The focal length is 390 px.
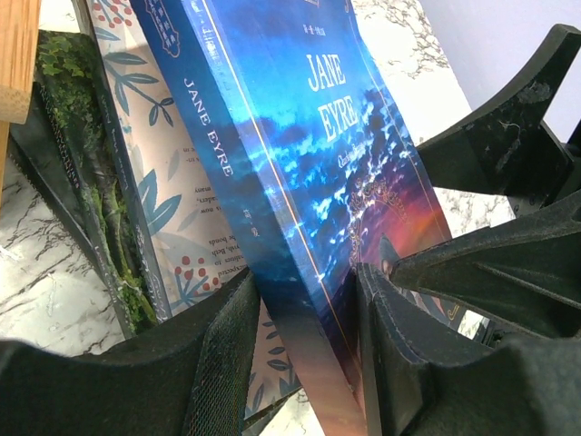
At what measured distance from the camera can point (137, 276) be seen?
7.59 inches

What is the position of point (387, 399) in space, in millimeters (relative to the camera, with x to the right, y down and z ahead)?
(20, 37, 78)

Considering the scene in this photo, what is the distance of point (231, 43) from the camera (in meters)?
0.117

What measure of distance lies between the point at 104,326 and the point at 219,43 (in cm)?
15.8

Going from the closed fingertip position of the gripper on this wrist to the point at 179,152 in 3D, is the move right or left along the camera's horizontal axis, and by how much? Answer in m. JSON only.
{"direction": "left", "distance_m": 0.052}

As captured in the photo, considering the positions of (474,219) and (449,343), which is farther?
(474,219)

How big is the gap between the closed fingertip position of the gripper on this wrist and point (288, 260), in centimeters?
3.1

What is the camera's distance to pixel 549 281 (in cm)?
15.4

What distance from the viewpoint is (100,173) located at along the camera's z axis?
0.196 metres

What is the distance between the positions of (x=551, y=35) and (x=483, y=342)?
32.2 cm

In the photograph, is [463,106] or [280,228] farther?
[463,106]

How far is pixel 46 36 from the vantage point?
196 mm

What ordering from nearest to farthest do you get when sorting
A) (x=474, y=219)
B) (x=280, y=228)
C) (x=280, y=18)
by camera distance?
(x=280, y=228), (x=280, y=18), (x=474, y=219)

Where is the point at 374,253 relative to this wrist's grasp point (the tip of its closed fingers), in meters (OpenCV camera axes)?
(0.029, -0.005, 0.017)

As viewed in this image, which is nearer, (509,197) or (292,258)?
(292,258)

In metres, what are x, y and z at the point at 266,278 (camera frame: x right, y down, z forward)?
(-0.007, 0.019, 0.127)

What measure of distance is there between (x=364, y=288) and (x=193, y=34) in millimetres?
85

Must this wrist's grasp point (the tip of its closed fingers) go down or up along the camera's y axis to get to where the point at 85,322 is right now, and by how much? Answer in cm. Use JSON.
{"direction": "down", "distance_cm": 3.2}

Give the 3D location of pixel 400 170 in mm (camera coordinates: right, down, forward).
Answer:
(60, -26, 211)

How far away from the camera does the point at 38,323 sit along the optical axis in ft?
0.629

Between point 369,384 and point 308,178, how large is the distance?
6.6 cm

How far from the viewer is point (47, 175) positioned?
196mm

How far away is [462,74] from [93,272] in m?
0.575

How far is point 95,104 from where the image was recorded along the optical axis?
0.664ft

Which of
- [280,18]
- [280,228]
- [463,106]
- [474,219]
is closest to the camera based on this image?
[280,228]

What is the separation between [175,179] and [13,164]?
9.6cm

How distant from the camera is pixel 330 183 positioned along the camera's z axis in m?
0.145
